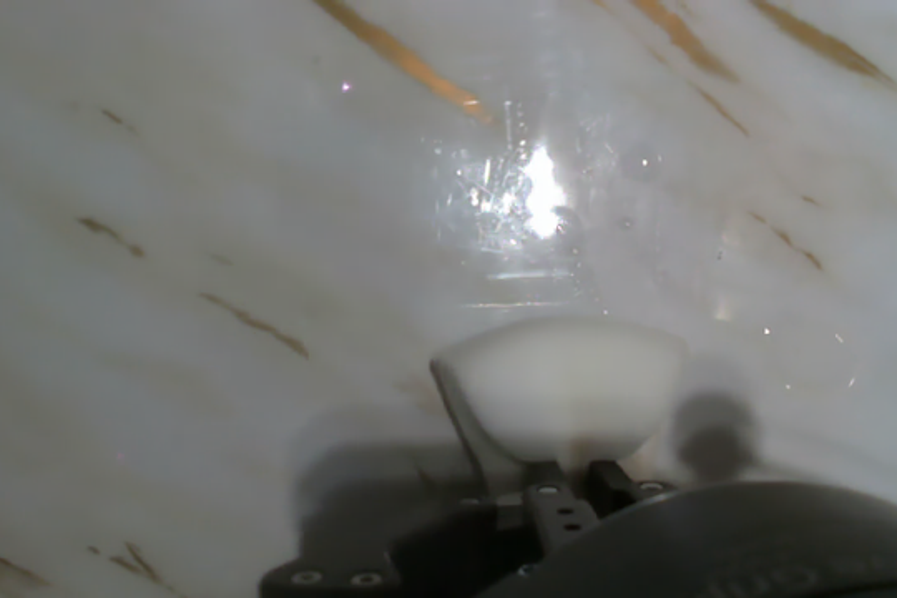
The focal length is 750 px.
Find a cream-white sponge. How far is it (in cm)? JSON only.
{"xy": [563, 379], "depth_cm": 19.7}
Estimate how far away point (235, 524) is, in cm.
23.0
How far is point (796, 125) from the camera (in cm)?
23.5
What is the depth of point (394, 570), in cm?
11.2
